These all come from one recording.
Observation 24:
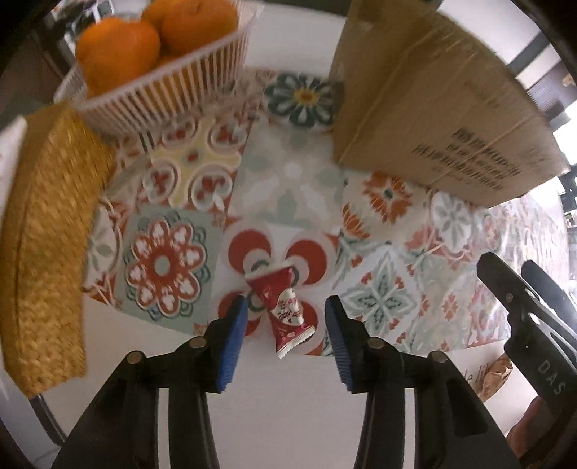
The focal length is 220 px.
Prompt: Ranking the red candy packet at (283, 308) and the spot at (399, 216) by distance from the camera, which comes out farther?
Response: spot at (399, 216)

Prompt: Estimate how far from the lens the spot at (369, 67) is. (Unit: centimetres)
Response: 9.8

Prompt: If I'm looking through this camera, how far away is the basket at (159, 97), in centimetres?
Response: 13.7

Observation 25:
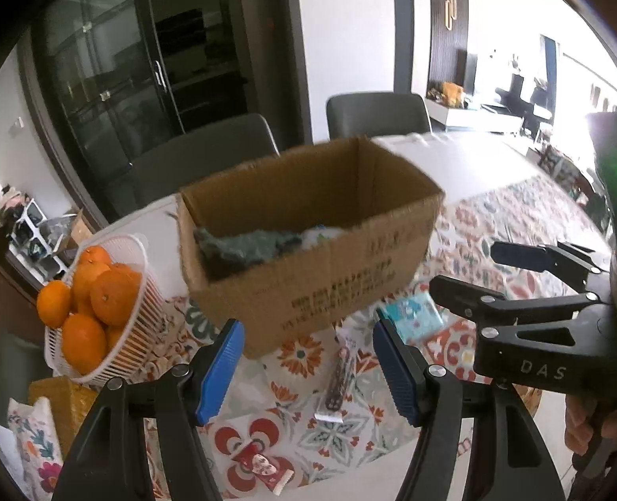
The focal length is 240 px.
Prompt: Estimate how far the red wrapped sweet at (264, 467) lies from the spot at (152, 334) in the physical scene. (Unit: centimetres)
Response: 21.8

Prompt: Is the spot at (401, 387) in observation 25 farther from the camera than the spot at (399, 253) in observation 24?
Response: no

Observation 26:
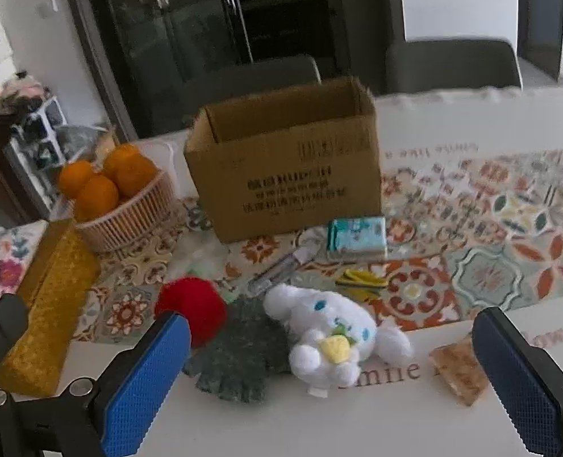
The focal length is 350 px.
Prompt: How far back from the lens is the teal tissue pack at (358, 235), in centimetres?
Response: 40.8

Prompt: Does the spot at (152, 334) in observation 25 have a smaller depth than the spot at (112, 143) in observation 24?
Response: no

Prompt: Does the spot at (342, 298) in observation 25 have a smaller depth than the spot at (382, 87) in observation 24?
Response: no

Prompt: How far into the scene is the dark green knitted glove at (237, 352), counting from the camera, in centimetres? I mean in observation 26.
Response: 32.7

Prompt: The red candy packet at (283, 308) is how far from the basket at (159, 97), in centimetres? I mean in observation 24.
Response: 20.2

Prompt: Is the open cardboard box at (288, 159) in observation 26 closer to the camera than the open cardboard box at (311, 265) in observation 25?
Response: no

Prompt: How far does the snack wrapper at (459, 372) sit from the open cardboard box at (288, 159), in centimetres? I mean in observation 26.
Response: 28.9

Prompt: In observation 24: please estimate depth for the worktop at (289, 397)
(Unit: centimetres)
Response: 15.1

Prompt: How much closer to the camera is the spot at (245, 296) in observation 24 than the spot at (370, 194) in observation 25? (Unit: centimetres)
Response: 15.5

